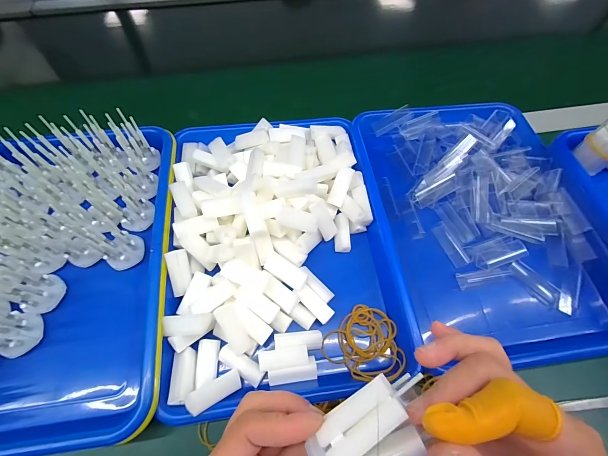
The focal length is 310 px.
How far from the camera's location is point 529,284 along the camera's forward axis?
1.110 ft

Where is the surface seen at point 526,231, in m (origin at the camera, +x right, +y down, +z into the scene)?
(0.254, 0.004, 0.349)

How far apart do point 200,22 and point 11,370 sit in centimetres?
175.4

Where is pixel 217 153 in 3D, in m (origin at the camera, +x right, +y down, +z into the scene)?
(-0.107, -0.091, 0.375)

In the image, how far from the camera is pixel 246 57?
1.708 meters

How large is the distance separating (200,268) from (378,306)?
19.6 centimetres

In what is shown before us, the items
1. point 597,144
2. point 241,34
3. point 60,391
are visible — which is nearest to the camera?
point 60,391

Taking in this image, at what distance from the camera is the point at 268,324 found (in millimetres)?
291

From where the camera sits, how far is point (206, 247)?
0.327 meters

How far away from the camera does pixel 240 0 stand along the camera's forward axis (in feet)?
5.089

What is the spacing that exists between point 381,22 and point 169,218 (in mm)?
2327

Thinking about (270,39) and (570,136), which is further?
(270,39)

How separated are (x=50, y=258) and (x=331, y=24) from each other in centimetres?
195.5

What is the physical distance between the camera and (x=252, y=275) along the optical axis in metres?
0.298

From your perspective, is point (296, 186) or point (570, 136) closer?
point (296, 186)

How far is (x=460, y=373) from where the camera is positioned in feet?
0.520

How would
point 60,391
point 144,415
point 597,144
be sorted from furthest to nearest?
point 597,144
point 60,391
point 144,415

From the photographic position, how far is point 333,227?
1.162 feet

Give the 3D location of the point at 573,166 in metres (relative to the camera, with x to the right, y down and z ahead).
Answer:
(0.322, -0.074, 0.364)

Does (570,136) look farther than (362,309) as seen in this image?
Yes

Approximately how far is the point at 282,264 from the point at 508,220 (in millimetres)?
270

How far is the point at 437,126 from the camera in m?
0.415

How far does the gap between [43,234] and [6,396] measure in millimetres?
151
